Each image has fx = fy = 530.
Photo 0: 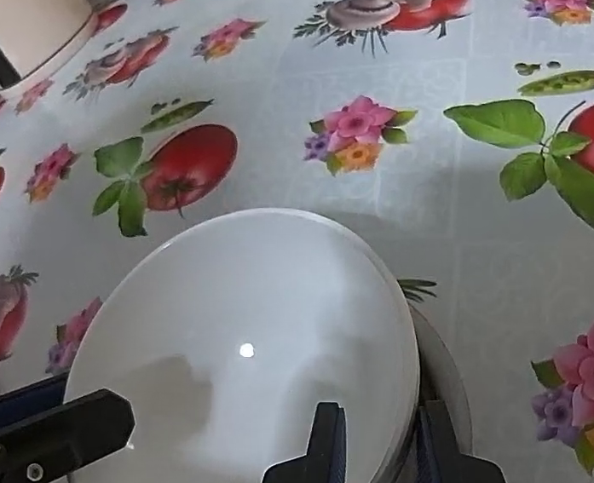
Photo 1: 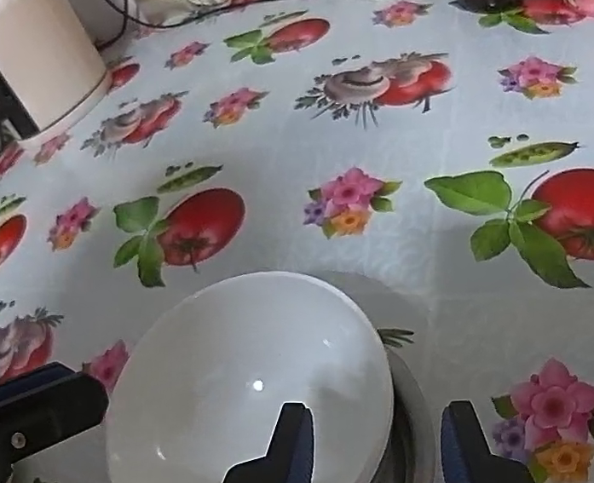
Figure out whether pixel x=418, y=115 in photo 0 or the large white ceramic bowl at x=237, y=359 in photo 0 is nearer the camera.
the large white ceramic bowl at x=237, y=359 in photo 0
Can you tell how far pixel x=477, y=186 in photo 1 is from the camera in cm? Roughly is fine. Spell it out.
twenty-nine centimetres
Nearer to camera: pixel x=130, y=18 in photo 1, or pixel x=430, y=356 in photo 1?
pixel x=430, y=356 in photo 1
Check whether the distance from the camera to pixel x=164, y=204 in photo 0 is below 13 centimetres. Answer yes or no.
no
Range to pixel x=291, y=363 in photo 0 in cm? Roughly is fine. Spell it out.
seventeen centimetres
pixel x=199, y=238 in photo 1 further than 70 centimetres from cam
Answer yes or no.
no
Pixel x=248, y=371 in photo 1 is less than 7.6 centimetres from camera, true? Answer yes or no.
no
